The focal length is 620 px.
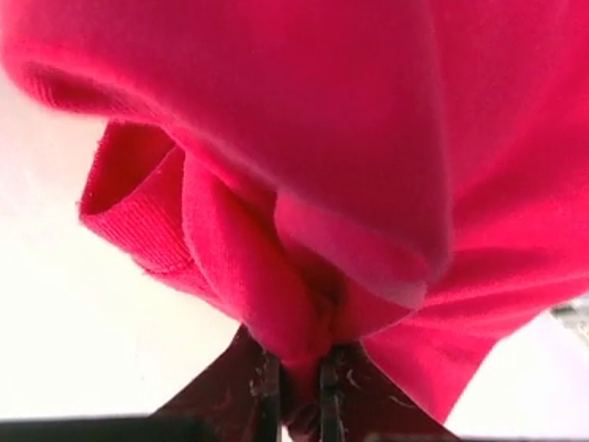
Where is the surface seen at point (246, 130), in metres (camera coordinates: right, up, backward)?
(-0.007, 0.014, -0.096)

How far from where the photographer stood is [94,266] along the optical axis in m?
0.33

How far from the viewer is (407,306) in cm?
11.1

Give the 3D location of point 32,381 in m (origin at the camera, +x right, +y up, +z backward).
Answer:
(-0.129, -0.079, -0.306)

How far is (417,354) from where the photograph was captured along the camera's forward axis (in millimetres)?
153

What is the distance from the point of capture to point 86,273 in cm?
32.4

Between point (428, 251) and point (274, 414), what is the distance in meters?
0.04

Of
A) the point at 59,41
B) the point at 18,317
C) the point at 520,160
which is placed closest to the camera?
the point at 59,41

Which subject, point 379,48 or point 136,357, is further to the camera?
point 136,357

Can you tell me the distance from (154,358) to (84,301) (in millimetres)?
47

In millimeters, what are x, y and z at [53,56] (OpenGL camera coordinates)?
(-34, 23, -87)

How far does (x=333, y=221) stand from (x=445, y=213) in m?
0.02

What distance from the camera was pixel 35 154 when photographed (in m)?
0.33

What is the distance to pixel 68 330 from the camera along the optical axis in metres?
0.32

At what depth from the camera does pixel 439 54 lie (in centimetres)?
10.4

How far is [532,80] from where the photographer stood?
0.11m

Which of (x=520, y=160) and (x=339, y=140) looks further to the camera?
(x=520, y=160)

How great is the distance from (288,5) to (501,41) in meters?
0.04

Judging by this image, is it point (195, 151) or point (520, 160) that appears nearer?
point (195, 151)

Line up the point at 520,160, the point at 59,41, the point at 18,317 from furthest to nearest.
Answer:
the point at 18,317
the point at 520,160
the point at 59,41

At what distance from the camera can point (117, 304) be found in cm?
32.7

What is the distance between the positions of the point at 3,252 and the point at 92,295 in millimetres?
48
